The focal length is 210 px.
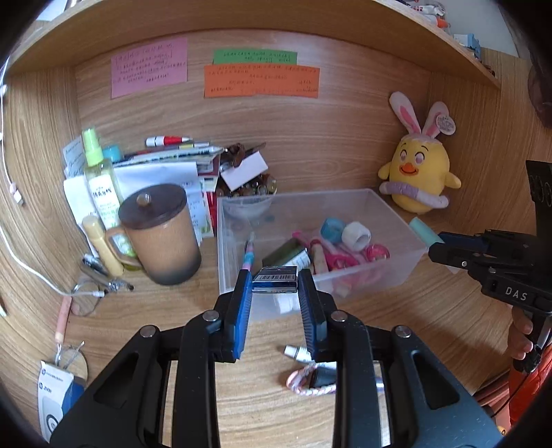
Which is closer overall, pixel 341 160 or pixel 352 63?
pixel 352 63

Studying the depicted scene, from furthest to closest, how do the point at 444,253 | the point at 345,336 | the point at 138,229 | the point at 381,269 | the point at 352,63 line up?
1. the point at 352,63
2. the point at 381,269
3. the point at 138,229
4. the point at 444,253
5. the point at 345,336

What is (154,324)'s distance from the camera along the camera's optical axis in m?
0.207

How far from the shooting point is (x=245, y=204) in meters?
0.305

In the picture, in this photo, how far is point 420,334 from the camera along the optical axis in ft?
0.647

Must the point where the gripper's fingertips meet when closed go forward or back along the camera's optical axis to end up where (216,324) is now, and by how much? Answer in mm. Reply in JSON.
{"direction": "back", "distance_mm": 60}

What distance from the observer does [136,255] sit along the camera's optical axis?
0.253 metres

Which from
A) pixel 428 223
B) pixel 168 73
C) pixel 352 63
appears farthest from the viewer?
pixel 428 223

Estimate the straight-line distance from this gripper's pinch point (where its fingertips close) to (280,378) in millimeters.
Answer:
129

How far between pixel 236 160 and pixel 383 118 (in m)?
0.351

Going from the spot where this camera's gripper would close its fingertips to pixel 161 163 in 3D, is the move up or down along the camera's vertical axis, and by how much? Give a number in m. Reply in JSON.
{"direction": "up", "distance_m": 0.106}

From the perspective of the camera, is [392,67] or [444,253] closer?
[444,253]

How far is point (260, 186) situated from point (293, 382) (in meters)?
0.290

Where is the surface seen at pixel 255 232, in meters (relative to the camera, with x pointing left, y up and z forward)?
(0.032, -0.015, 0.344)

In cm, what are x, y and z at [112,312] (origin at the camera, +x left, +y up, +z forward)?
(22.1, -12.2, 20.6)

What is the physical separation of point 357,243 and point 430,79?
0.486 meters

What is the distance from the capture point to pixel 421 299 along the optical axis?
240mm

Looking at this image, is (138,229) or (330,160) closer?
(138,229)

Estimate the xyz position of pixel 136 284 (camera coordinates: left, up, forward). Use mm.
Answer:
(202, -90, 250)

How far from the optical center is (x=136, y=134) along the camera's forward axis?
0.301 m

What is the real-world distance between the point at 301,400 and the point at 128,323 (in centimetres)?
22.2

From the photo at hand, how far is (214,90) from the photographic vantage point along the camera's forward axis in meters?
0.300

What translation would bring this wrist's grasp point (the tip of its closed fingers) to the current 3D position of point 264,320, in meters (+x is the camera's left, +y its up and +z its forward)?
(0.013, -0.078, 0.096)

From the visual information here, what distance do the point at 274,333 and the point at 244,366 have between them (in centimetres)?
5.2

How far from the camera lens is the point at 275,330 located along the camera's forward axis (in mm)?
219

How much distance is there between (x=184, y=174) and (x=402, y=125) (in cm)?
49.2

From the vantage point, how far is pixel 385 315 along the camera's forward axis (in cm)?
22.8
